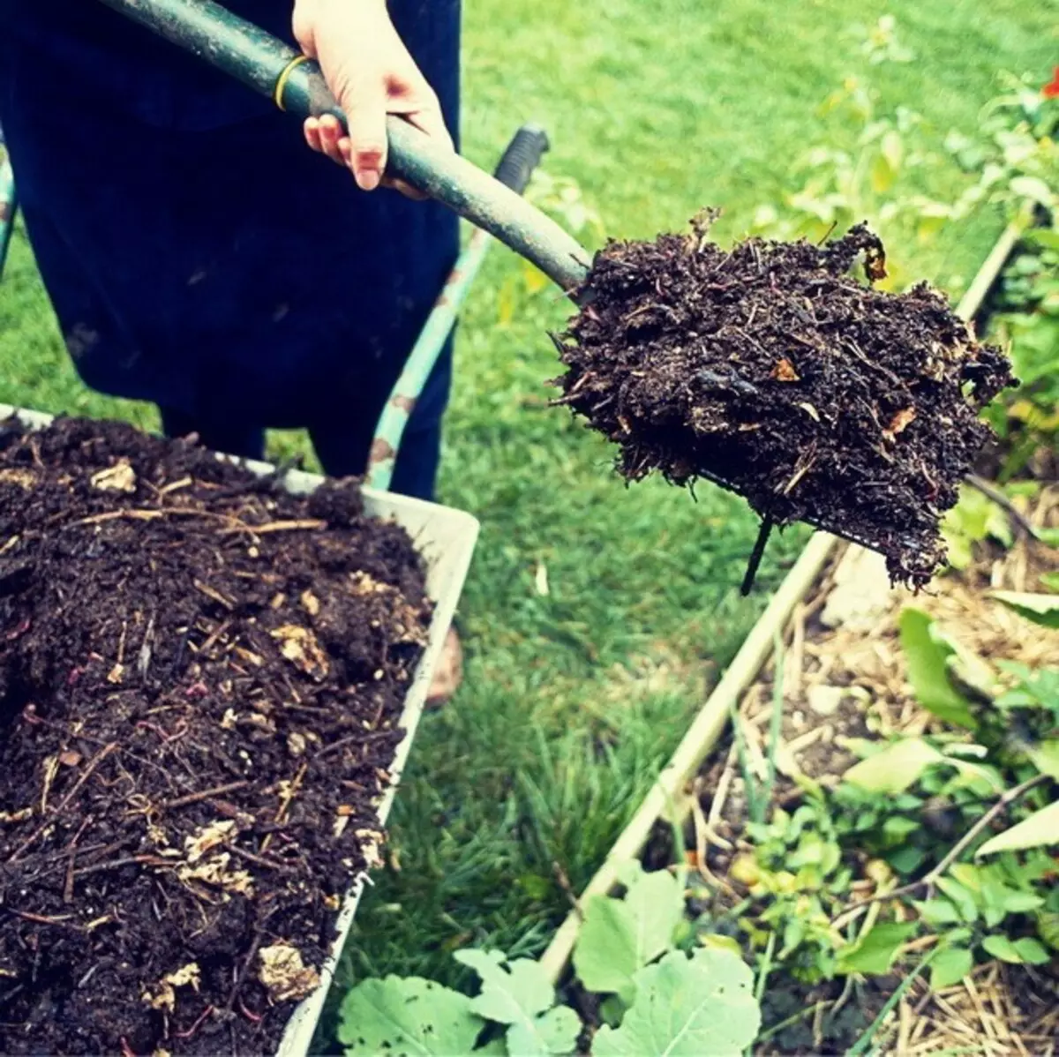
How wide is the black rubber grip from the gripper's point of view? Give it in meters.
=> 0.04
